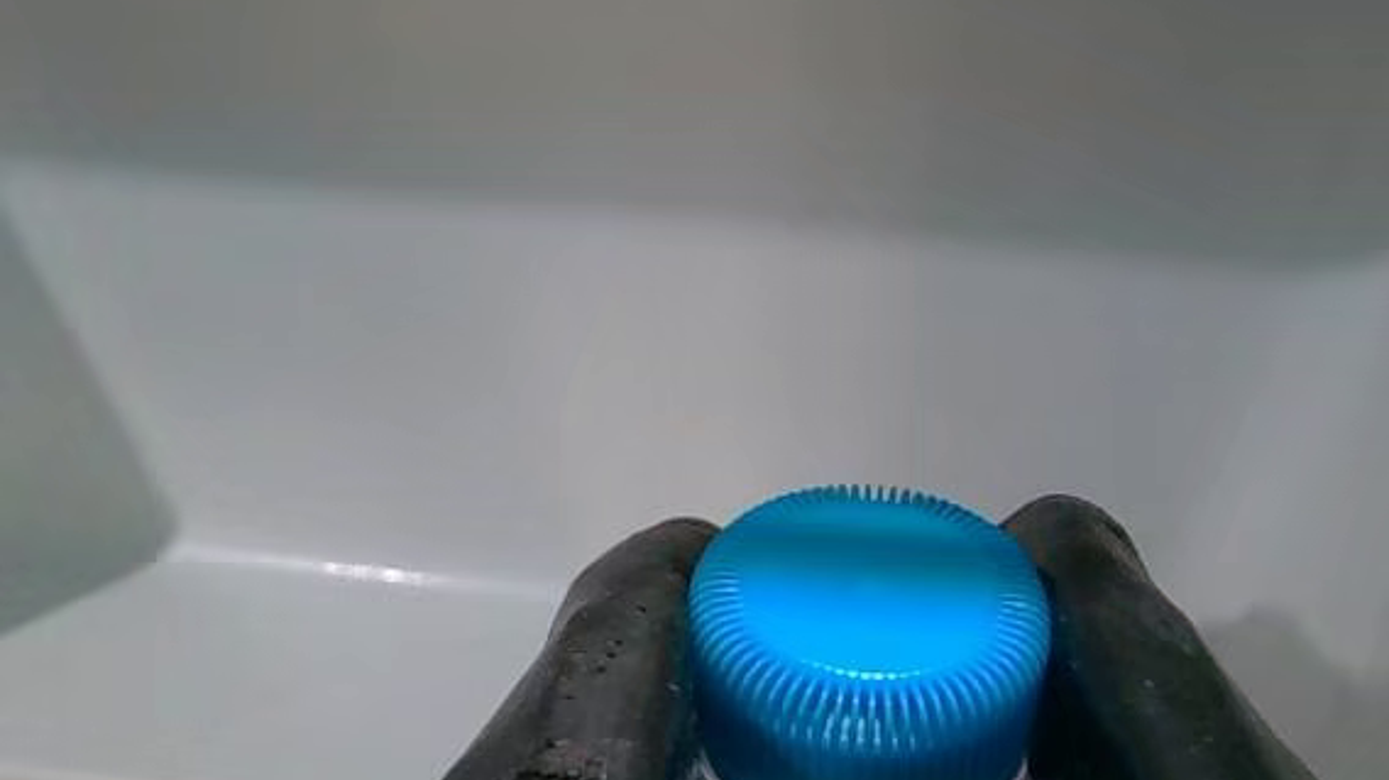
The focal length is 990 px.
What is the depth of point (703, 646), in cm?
7.5
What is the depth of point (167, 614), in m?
0.230
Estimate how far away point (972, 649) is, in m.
0.073
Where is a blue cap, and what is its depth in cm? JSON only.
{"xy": [869, 656], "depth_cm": 7.2}
